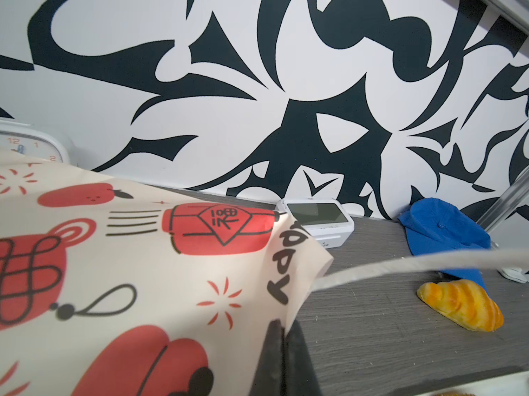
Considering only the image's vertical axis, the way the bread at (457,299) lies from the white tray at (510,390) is up.
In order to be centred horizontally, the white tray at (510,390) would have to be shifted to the left.
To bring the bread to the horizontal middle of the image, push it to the left.
